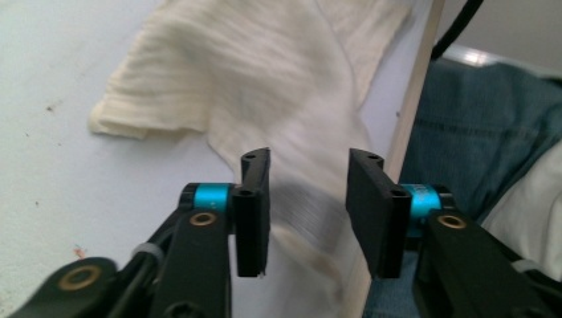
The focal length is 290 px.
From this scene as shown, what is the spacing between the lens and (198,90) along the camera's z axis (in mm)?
205

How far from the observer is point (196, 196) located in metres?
0.081

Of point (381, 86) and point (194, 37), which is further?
point (381, 86)

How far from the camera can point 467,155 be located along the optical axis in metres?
0.298

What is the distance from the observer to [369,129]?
20.3cm

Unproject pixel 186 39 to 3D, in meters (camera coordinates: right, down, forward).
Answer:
(-0.062, -0.079, 0.189)

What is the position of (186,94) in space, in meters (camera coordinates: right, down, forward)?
(-0.067, -0.045, 0.204)

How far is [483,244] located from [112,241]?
182 mm

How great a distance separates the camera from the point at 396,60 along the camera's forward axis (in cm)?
24.2

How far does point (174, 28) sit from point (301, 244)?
0.158 metres

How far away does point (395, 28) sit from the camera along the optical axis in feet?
0.846

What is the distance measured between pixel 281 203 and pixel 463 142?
0.770ft

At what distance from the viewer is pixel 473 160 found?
296mm

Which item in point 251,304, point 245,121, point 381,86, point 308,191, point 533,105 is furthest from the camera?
point 533,105

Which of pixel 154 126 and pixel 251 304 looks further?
pixel 154 126

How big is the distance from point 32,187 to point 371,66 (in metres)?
0.266

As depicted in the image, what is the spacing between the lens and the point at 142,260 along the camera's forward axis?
0.063 meters
